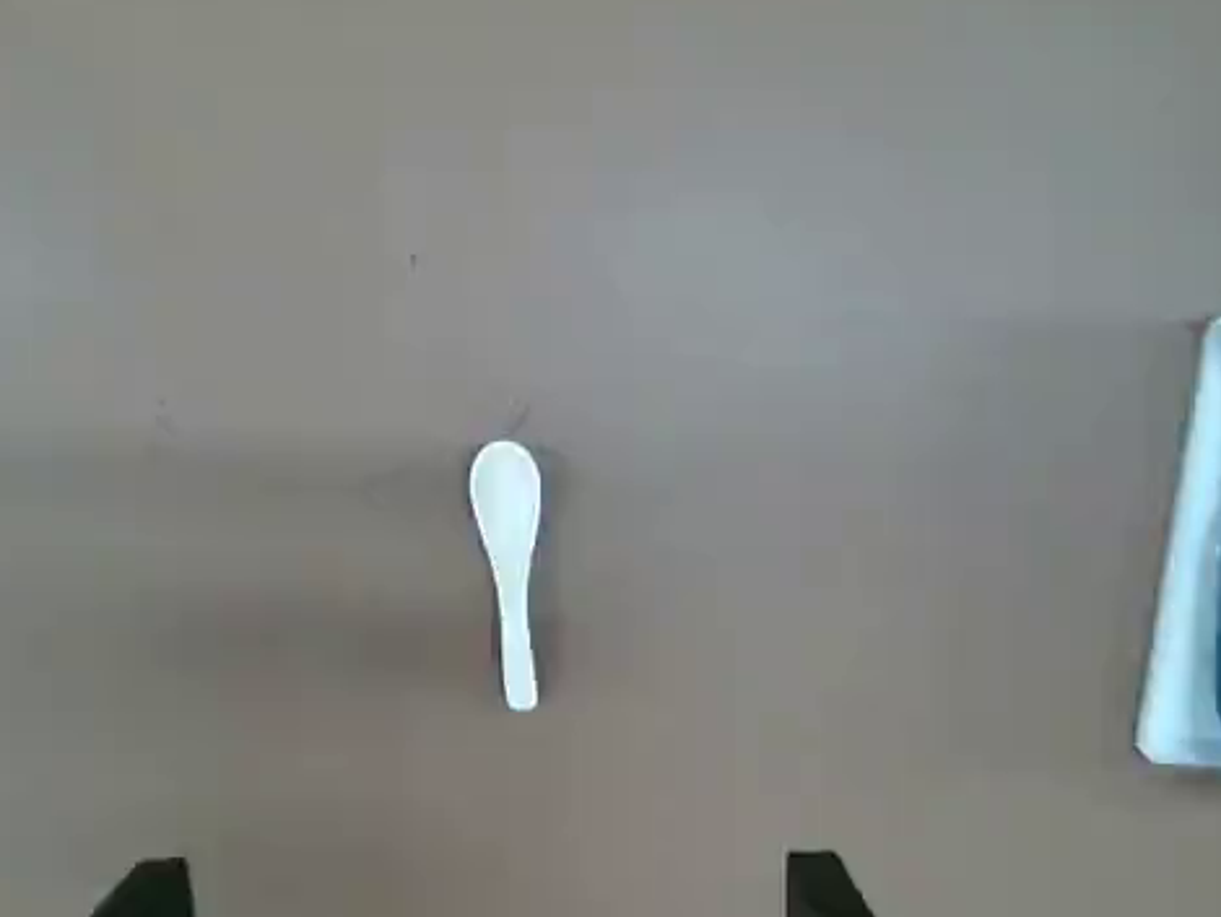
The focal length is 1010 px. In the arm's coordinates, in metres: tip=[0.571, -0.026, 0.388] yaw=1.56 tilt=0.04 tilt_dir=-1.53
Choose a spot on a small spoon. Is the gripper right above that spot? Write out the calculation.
Small spoon: at (502, 471)
Spot straight below the gripper: (566, 527)
Error right in the picture ≈ -0.031 m
Error up in the picture ≈ 0.031 m
Picture right, in the arm's axes = (cos(yaw), sin(yaw)) = (cos(1.56), sin(1.56)) = (0.011, 1.000)
Picture up, in the arm's axes = (-sin(yaw), cos(yaw)) = (-1.000, 0.011)
Move = error right · picture right + error up · picture up = -0.031 · (0.011, 1.000) + 0.031 · (-1.000, 0.011) = (-0.031, -0.031) m
Goal = tip + move = (0.571, -0.026) + (-0.031, -0.031) = (0.540, -0.057) m
Length of the move = √((-0.031)² + (-0.031)²) = 0.044 m
Lined up (within 0.02 m)? 0.044 ≥ 0.02, so no
